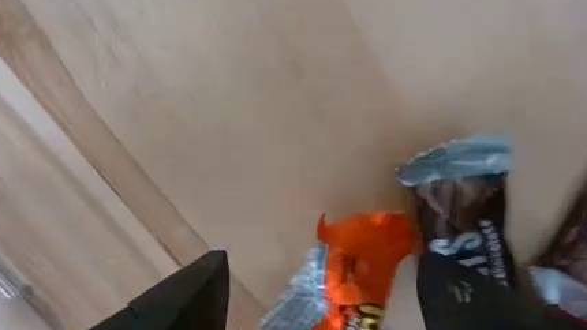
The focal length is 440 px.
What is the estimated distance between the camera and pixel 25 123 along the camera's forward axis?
0.425ft

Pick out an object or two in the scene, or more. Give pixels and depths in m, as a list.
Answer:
- dark brown-and-silver bar [463, 222]: 0.127 m
- orange-wrapped sweet [326, 308]: 0.121 m

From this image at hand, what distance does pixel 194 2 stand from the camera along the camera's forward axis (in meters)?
0.12

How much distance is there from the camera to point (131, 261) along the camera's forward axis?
0.14m

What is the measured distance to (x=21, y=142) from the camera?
13.1 centimetres

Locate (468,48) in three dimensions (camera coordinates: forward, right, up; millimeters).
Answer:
(131, 51, 33)

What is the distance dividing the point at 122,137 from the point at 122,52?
0.079 feet

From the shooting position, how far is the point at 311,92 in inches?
5.17

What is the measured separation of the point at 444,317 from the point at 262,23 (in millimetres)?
90

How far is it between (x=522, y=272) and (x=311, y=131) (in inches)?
3.31

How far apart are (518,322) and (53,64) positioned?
0.13m

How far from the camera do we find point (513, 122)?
0.14 metres

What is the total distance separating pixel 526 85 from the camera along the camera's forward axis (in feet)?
0.44

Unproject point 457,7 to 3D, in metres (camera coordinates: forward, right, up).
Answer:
(0.128, 0.046, 0.044)

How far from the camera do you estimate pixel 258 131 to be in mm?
133
